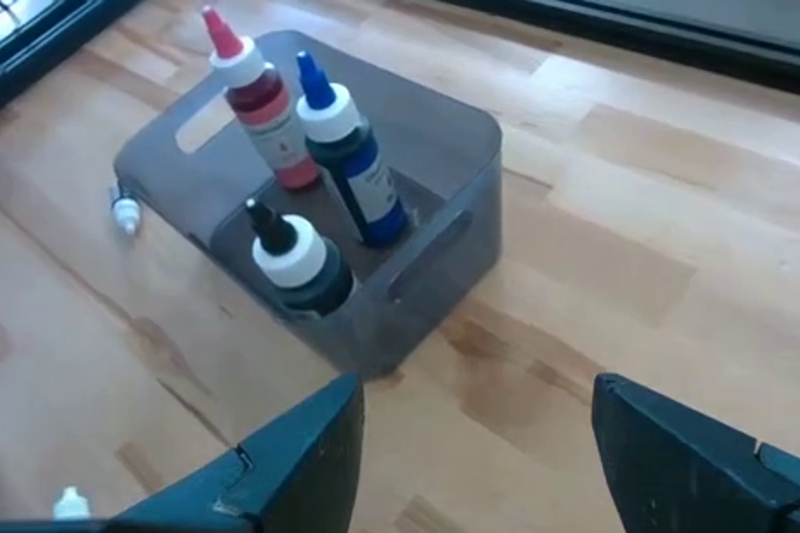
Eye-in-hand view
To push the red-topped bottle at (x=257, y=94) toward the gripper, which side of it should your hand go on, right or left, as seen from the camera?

left

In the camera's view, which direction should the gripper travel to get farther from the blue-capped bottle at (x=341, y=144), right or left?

right

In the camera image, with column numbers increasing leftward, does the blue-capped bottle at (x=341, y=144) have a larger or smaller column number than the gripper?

larger

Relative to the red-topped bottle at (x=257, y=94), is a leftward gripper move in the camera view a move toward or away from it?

toward

